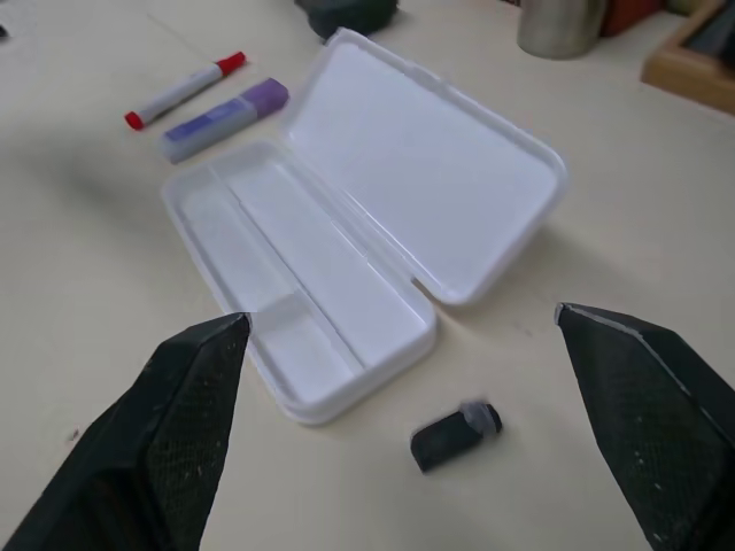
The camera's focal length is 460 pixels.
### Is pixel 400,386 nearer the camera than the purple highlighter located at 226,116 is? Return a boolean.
true

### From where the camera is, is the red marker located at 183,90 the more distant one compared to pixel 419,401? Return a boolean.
true

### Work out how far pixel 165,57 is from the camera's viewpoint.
Close to 47.0 cm.

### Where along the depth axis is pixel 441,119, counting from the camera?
Its depth is about 26.1 cm.

